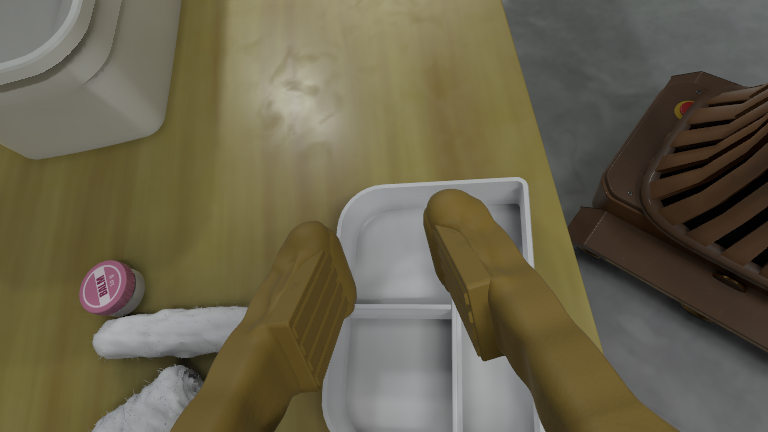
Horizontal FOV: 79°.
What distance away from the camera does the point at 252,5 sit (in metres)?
0.435

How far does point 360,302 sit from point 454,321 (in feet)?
0.237

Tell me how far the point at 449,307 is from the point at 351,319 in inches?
2.83

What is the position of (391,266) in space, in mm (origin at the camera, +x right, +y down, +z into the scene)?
(5, 33, 306)

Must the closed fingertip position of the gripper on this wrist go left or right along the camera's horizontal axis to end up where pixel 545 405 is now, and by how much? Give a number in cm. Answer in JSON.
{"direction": "right", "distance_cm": 2.5}

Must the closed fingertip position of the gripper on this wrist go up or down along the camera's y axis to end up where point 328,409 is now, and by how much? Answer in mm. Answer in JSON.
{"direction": "down", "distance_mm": 94}

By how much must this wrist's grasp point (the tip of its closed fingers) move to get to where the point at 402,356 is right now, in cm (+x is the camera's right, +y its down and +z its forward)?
(1.0, 7.5, 14.8)

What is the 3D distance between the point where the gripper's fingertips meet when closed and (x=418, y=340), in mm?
164

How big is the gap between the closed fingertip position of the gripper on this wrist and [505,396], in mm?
170

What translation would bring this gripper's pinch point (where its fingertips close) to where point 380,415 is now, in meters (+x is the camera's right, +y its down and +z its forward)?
(-0.003, 0.107, 0.138)

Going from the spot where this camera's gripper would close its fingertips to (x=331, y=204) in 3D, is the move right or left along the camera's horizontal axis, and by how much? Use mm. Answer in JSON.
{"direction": "left", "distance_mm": 39}

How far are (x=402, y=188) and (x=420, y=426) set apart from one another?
0.139 m

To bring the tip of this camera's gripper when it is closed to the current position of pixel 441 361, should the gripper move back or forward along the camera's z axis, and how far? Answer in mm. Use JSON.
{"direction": "forward", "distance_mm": 142}

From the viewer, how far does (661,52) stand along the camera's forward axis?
1153mm

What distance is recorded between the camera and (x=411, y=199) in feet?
0.998

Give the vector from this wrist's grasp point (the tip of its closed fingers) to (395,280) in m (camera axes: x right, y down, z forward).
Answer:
(0.006, 0.032, 0.167)

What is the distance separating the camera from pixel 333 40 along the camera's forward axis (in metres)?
0.396

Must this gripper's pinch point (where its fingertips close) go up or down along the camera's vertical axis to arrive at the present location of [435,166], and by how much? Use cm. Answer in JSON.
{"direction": "up", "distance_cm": 4.5}

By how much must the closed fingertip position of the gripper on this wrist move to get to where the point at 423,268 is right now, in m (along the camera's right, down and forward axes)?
(0.024, 0.024, 0.165)

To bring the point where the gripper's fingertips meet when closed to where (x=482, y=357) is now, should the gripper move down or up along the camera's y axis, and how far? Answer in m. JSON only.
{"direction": "down", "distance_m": 0.021}
